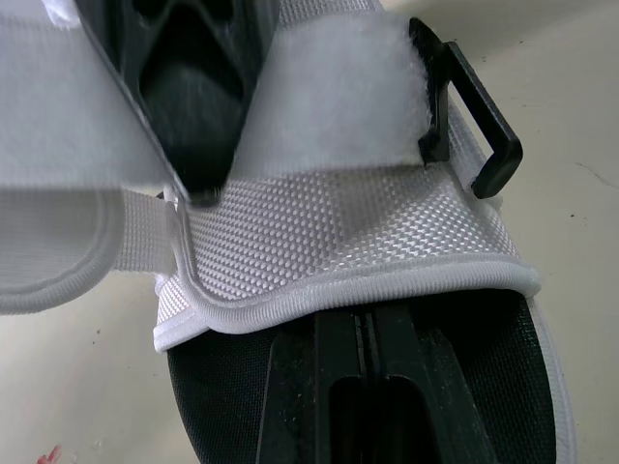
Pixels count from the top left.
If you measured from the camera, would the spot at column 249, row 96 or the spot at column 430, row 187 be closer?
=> the spot at column 249, row 96
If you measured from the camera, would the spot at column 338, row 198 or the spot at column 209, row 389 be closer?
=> the spot at column 338, row 198
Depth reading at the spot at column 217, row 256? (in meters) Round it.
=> 0.10 metres
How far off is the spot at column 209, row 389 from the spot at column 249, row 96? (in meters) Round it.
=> 0.08 metres
